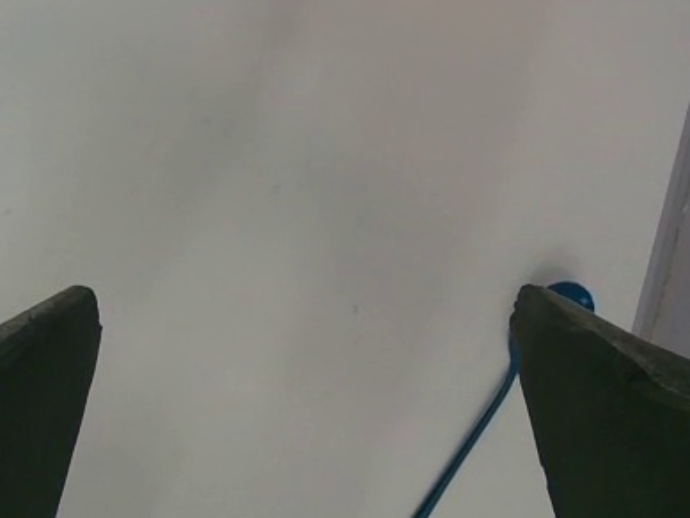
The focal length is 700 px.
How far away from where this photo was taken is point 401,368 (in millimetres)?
360

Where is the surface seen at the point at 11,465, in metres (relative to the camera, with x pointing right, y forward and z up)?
(-0.051, 0.104, -0.031)

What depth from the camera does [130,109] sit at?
0.312 meters

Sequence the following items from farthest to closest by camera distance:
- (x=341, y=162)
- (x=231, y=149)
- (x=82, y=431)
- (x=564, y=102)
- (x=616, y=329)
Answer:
1. (x=564, y=102)
2. (x=341, y=162)
3. (x=231, y=149)
4. (x=82, y=431)
5. (x=616, y=329)

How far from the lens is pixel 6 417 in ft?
0.334

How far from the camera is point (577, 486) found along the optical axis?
0.118 m

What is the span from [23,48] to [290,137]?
0.424 ft

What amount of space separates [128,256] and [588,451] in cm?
23.6

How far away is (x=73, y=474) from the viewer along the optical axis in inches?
11.24

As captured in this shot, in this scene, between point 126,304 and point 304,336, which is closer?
point 126,304

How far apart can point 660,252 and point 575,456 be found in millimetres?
390

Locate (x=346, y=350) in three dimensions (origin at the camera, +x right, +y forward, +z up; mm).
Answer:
(1, 347, -45)

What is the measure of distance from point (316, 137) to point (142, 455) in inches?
6.78

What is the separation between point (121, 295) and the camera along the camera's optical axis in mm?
301

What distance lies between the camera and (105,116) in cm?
30.6

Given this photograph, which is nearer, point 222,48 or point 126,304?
point 126,304

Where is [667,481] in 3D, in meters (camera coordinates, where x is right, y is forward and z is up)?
(0.040, 0.089, -0.028)

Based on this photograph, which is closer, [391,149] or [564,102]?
[391,149]

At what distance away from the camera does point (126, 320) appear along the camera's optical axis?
301 mm

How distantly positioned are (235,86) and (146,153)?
0.057 metres

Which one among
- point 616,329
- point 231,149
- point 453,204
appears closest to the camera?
point 616,329

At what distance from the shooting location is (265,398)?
0.326 metres

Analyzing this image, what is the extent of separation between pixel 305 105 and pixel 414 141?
0.065 m
